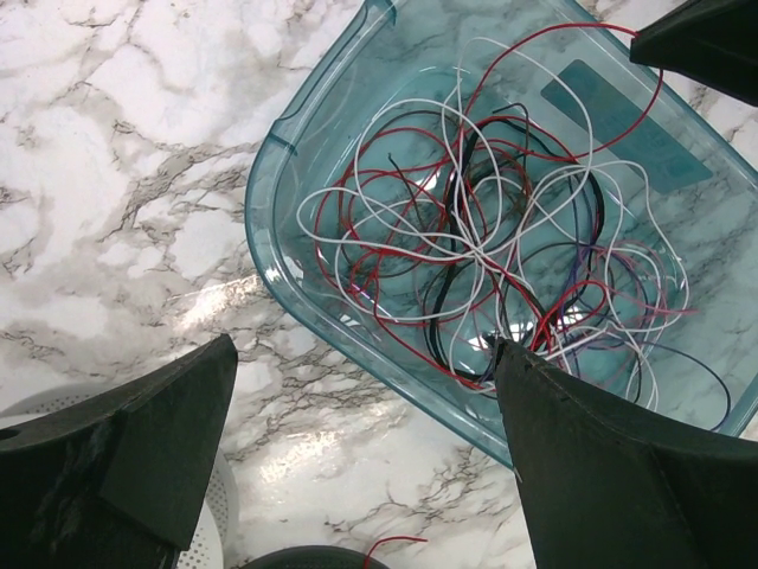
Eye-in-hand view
To center on the bowl at (398,50), the arm must translate right.
The approach-axis offset between the TCP and the bowl at (398,50) is 10.9in.
